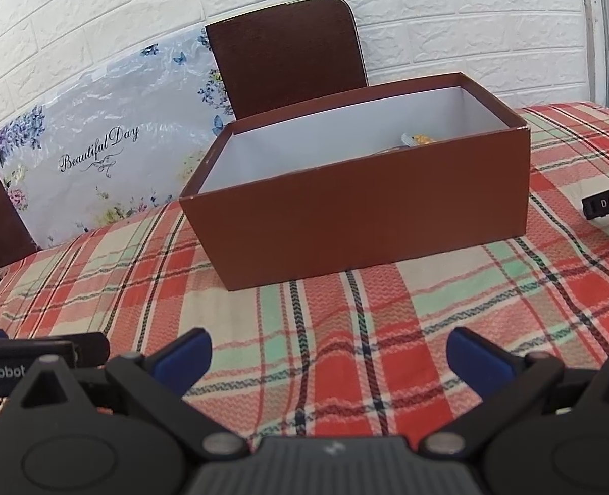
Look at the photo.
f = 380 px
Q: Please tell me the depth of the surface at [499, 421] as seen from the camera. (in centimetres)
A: about 5.8 centimetres
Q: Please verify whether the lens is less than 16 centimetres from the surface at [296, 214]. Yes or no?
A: no
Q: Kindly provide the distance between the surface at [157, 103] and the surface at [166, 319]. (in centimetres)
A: about 34.6 centimetres
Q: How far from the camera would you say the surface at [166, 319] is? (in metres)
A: about 0.327 metres
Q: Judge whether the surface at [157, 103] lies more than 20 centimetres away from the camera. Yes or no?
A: yes
